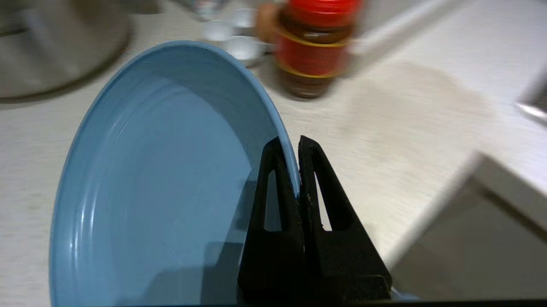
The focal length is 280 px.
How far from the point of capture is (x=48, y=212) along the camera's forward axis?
10.17 inches

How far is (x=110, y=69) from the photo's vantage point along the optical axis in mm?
369

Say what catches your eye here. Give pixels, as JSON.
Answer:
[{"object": "small white dishes", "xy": [243, 42]}, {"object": "light blue plate", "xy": [162, 192]}, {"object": "countertop", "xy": [385, 128]}, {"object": "red-lidded jar", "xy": [316, 46]}]
